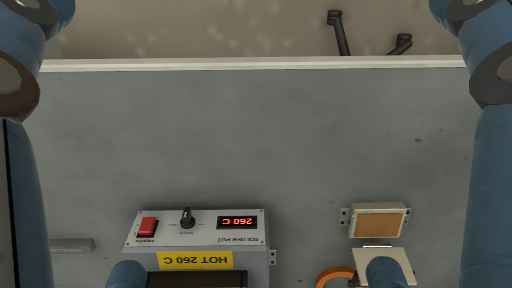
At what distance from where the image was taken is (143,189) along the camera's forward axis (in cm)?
51.1

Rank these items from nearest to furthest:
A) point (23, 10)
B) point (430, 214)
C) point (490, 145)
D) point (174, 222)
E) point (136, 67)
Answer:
point (490, 145) < point (23, 10) < point (136, 67) < point (174, 222) < point (430, 214)

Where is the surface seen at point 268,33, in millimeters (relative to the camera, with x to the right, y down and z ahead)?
(43, -381, 1178)

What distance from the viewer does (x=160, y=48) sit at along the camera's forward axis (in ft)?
3.939

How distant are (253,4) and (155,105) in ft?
2.659

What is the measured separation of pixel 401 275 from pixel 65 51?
1320 millimetres

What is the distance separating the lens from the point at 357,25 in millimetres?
1168

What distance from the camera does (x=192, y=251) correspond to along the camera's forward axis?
451mm

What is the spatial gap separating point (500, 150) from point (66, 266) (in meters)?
0.684

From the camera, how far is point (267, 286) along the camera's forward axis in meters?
0.493

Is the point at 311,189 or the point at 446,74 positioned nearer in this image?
the point at 446,74

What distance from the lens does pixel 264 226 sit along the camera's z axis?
1.590 feet

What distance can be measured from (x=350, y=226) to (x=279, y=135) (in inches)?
7.53

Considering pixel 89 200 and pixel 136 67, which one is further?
pixel 89 200

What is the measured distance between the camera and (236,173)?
1.635 ft

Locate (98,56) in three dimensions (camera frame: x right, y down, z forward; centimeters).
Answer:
(-55.8, -31.0, 121.3)

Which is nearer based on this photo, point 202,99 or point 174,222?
point 202,99

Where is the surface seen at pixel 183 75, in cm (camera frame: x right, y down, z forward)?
(-8.9, -8.5, 42.2)

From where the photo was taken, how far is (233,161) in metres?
0.488

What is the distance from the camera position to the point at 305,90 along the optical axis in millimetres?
434

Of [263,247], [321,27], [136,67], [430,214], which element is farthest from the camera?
[321,27]

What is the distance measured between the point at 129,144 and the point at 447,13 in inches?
17.08

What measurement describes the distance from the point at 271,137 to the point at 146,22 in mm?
887
